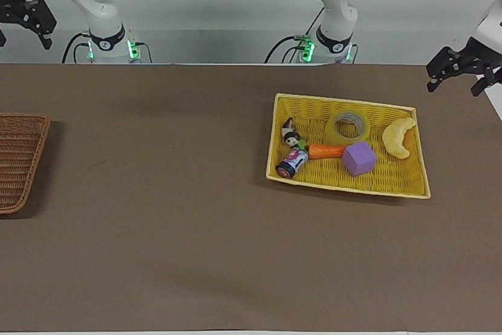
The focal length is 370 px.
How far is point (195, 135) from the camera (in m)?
1.078
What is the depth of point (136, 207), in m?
0.943
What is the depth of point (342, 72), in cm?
122.0
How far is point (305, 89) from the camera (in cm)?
119.2
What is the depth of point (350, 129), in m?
1.078
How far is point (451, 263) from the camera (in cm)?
86.9
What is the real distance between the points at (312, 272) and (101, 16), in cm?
98.0
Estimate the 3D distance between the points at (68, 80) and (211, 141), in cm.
51.6
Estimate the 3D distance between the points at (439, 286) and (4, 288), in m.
0.970
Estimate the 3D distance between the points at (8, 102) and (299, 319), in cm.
100.7
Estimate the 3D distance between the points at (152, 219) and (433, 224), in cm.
69.6
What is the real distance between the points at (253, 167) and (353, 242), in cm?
30.8
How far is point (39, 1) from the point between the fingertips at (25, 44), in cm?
11.7
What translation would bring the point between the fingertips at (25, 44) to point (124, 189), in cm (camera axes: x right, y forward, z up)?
12.7, 25.7, -31.7
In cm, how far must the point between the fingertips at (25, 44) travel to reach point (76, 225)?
44.2
